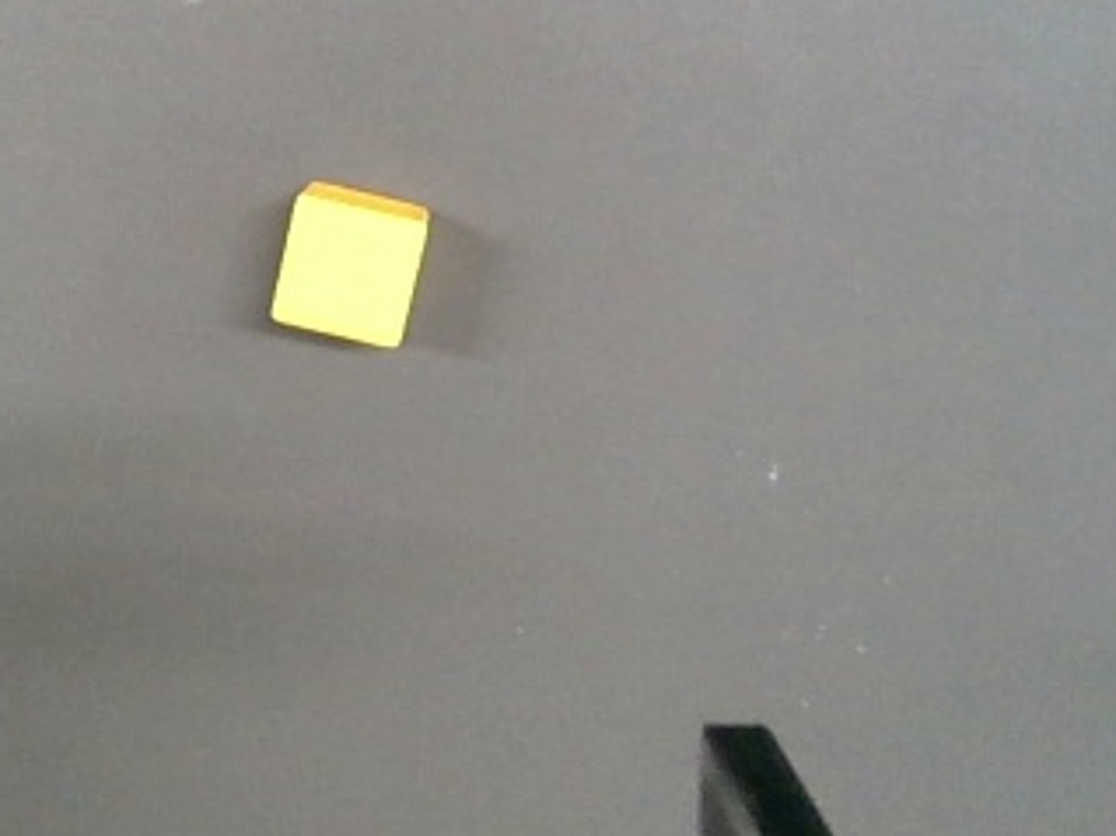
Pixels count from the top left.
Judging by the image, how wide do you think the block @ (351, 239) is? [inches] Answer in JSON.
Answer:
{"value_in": 2.0}
